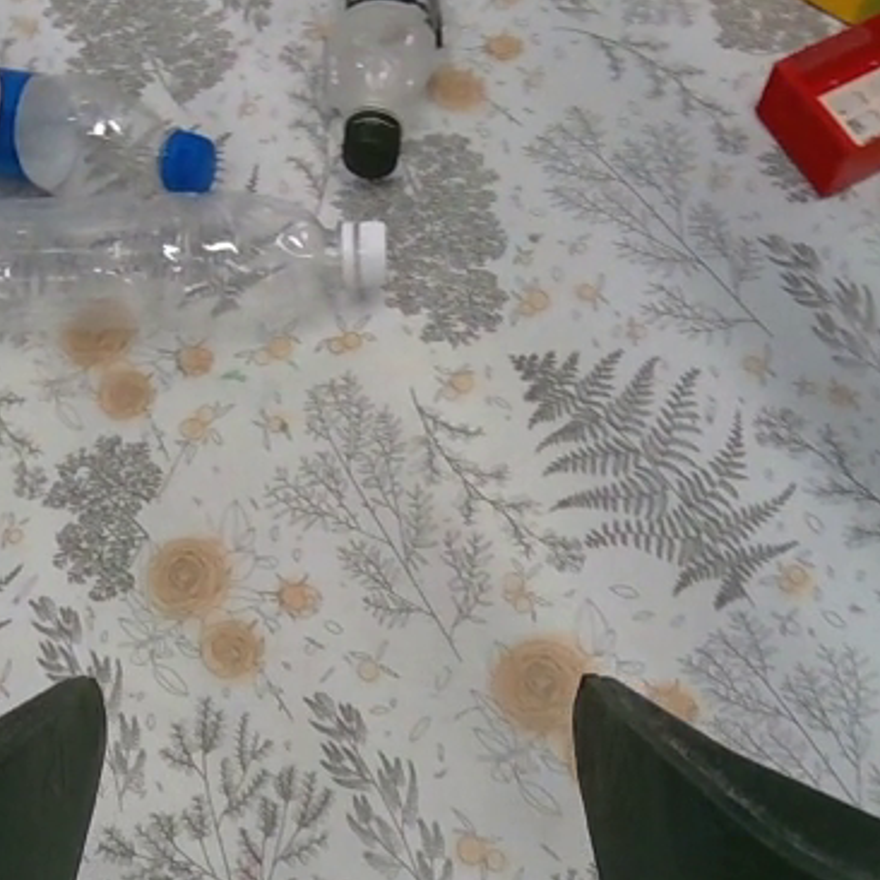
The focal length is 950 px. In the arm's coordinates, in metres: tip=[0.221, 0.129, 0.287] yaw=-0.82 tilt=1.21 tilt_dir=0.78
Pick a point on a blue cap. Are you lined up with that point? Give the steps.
Blue cap: at (188, 159)
Where the gripper would land if lowered straight down: (396, 832)
Gap right in the image: about -0.098 m
Gap up in the image: about 0.320 m
Image right, in the arm's axes = (cos(yaw), sin(yaw)) = (cos(-0.82), sin(-0.82)) = (0.682, -0.731)
Image up, in the arm's axes = (-sin(yaw), cos(yaw)) = (0.731, 0.682)
Move = gap right * image right + gap up * image up = -0.098 * (0.682, -0.731) + 0.320 * (0.731, 0.682) = (0.167, 0.290) m
Target = tip + move = (0.221, 0.129) + (0.167, 0.290) = (0.388, 0.419) m
Distance to move = sqrt(0.167^2 + 0.290^2) = 0.335 m
Lined up (within 0.02 m)? 0.335 >= 0.02, so no
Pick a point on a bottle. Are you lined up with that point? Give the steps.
Bottle: at (385, 37)
Where the gripper would land if lowered straight down: (396, 832)
Gap right in the image: about 0.001 m
Gap up in the image: about 0.379 m
Image right, in the arm's axes = (cos(yaw), sin(yaw)) = (cos(-0.82), sin(-0.82)) = (0.682, -0.731)
Image up, in the arm's axes = (-sin(yaw), cos(yaw)) = (0.731, 0.682)
Move = gap right * image right + gap up * image up = 0.001 * (0.682, -0.731) + 0.379 * (0.731, 0.682) = (0.278, 0.258) m
Target = tip + move = (0.221, 0.129) + (0.278, 0.258) = (0.499, 0.387) m
Distance to move = sqrt(0.278^2 + 0.258^2) = 0.379 m
Lined up (within 0.02 m)? 0.379 >= 0.02, so no
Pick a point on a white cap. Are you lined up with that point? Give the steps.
White cap: at (364, 241)
Where the gripper would land if lowered straight down: (396, 832)
Gap right in the image: about -0.011 m
Gap up in the image: about 0.263 m
Image right, in the arm's axes = (cos(yaw), sin(yaw)) = (cos(-0.82), sin(-0.82)) = (0.682, -0.731)
Image up, in the arm's axes = (-sin(yaw), cos(yaw)) = (0.731, 0.682)
Move = gap right * image right + gap up * image up = -0.011 * (0.682, -0.731) + 0.263 * (0.731, 0.682) = (0.185, 0.187) m
Target = tip + move = (0.221, 0.129) + (0.185, 0.187) = (0.406, 0.316) m
Distance to move = sqrt(0.185^2 + 0.187^2) = 0.263 m
Lined up (within 0.02 m)? 0.263 >= 0.02, so no
